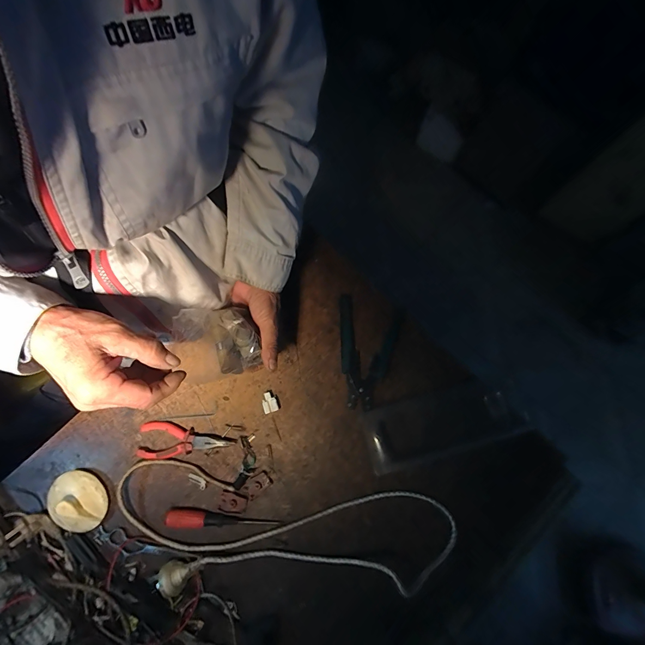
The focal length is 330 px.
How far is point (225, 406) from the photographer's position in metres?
0.511

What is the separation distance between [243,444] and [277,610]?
0.227 metres

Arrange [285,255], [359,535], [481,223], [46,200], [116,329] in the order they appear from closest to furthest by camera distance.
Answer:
[46,200] → [116,329] → [285,255] → [359,535] → [481,223]

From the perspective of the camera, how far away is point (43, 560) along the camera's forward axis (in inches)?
17.75

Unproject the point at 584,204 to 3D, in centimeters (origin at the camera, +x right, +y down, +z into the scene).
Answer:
(83.0, -37.3, 103.0)

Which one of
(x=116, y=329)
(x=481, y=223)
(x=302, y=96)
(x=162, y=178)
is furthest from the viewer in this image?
(x=481, y=223)

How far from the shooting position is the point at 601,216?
3.351 ft

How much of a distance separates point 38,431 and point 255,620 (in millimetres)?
875

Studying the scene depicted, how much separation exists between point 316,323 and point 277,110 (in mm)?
297

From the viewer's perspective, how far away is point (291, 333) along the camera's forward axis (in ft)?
1.767

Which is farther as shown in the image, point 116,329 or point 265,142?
point 265,142

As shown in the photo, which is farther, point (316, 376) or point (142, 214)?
point (316, 376)

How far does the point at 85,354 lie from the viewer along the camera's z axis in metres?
0.270

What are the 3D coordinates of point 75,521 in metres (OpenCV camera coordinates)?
(-0.349, 0.281, 0.460)

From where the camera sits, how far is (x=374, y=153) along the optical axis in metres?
1.506

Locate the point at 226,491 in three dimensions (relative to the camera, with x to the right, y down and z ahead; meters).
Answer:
(-0.140, 0.247, 0.477)

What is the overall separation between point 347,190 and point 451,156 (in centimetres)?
51.8

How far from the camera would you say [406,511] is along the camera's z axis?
46.4 centimetres

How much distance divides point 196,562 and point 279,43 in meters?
0.597

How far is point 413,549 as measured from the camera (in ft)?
1.470

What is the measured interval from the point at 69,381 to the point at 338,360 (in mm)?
343

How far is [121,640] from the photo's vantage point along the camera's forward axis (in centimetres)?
41.1

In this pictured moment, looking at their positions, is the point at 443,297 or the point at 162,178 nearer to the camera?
the point at 162,178
